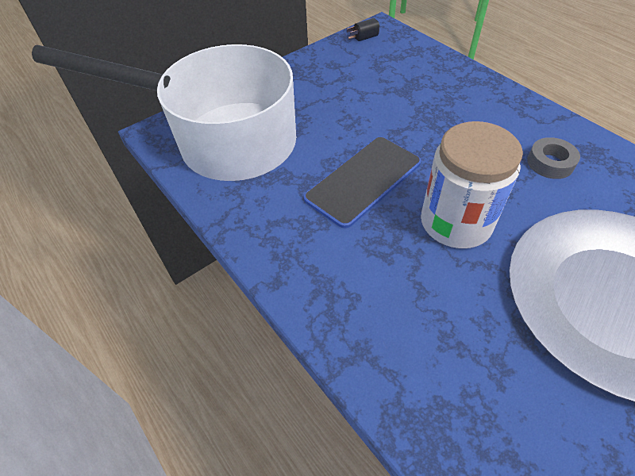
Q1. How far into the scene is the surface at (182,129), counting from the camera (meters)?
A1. about 0.538 metres

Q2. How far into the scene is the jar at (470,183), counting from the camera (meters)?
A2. about 0.431 metres

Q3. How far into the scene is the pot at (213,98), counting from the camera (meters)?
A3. about 0.666 metres

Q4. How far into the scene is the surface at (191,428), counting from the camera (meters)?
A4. about 1.124 metres

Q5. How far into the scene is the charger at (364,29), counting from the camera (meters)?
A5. about 0.769 metres

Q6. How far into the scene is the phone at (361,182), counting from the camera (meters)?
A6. about 0.569 metres

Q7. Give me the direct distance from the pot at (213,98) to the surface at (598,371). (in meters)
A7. about 0.585 metres

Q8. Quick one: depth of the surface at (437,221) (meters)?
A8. about 0.491 metres

